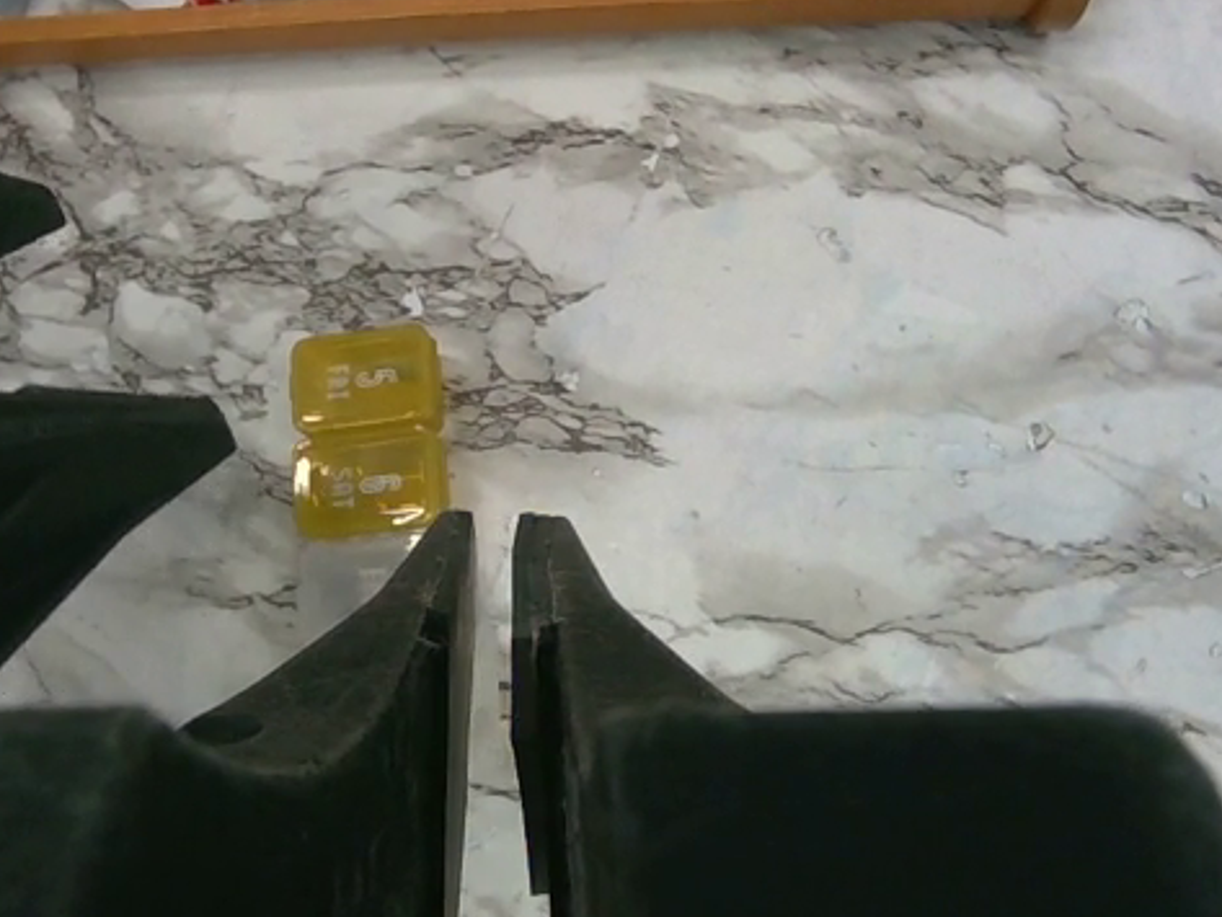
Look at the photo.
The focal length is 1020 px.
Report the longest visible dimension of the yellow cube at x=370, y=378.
4.3 cm.

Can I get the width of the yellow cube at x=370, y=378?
2.7 cm.

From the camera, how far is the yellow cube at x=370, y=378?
28.2 cm.

